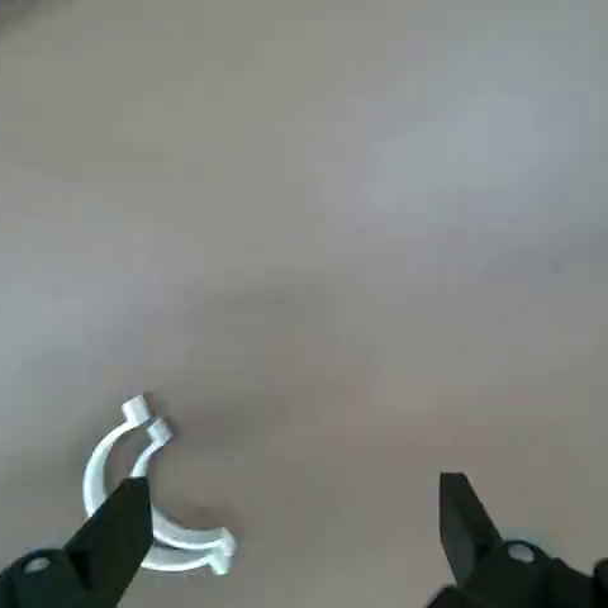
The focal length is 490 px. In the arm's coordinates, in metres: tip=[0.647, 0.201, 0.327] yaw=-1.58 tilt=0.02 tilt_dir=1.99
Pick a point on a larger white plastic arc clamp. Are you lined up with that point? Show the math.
Larger white plastic arc clamp: at (191, 550)
Going straight down, the gripper lands at: (324, 322)
Error right in the picture ≈ -0.138 m
Error up in the picture ≈ -0.235 m
Picture right, in the arm's axes = (cos(yaw), sin(yaw)) = (cos(-1.58), sin(-1.58)) = (-0.009, -1.000)
Picture up, in the arm's axes = (-sin(yaw), cos(yaw)) = (1.000, -0.009)
Move = error right × picture right + error up × picture up = -0.138 × (-0.009, -1.000) + (-0.235) × (1.000, -0.009) = (-0.234, 0.140) m
Goal = tip + move = (0.647, 0.201) + (-0.234, 0.140) = (0.413, 0.341) m
Length of the move = √((-0.234)² + 0.140²) = 0.273 m
Lined up (within 0.02 m)? 0.273 ≥ 0.02, so no
